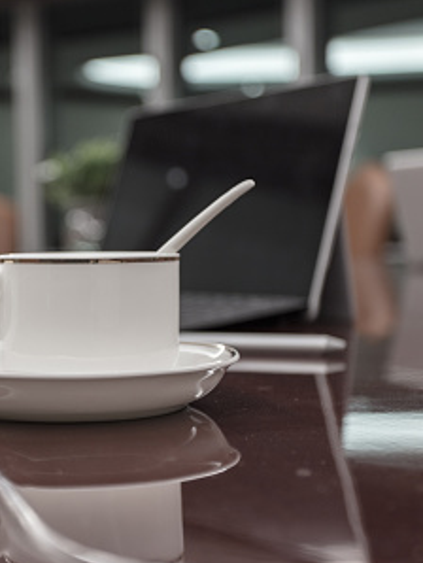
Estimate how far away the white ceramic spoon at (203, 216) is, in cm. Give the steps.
Opposite edges: (164, 253), (250, 179)
Real span across the line of sight ≈ 5.5 cm
Apparent span = sqrt((250 - 164)^2 + (253 - 179)^2) = 113 px
Focal length ≈ 970 px
Distance = focal length * real span / apparent span = 970 * 5.5 / 113 = 47.2 cm
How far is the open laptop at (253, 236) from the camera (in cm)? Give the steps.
Opposite edges: (109, 204), (341, 203)
Real span across the line of sight ≈ 23.2 cm
Apparent span = sqrt((341 - 109)^2 + (204 - 203)^2) = 232 px
Distance = focal length * real span / apparent span = 970 * 23.2 / 232 = 97.0 cm
